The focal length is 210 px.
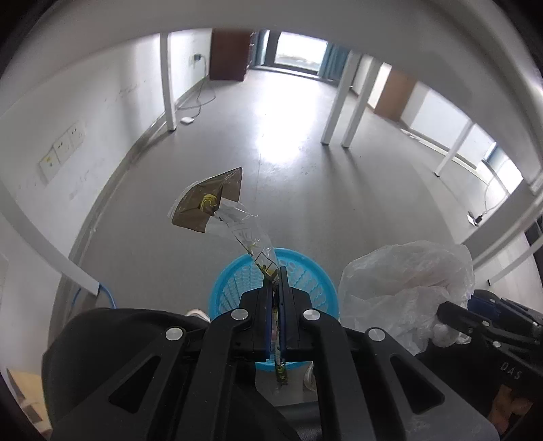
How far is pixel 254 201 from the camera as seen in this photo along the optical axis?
88.6cm

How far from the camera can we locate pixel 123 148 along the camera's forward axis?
808 millimetres

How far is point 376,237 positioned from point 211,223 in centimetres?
92.3

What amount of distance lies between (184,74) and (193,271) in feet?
5.201

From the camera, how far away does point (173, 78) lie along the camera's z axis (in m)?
1.114

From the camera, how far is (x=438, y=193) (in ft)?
4.124

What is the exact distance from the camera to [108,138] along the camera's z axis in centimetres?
66.6

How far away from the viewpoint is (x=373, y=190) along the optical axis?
3.533 feet

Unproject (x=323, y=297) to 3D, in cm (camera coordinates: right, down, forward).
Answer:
(11.6, 16.7, 45.6)

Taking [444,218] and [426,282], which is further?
[444,218]

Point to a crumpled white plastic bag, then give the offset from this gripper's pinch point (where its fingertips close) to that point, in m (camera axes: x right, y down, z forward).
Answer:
[407,288], offset (0.107, 0.016, 0.006)

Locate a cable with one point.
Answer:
(200, 98)

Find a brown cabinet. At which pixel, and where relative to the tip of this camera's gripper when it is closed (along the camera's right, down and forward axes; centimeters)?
[229,54], offset (-47.7, -185.3, 150.1)

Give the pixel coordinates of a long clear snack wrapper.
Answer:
(217, 207)

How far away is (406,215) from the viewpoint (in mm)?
1005

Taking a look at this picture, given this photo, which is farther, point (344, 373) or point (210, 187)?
point (210, 187)

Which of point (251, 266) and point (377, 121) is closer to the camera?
point (251, 266)

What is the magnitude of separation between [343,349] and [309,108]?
192.9 cm

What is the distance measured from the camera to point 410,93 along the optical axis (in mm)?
1667

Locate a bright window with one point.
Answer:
(298,51)

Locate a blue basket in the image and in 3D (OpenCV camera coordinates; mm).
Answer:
[305,271], at (74, 109, 482)

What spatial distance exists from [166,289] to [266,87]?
2.099m

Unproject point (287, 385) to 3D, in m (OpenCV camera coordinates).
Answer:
(0.041, 0.475, 0.486)
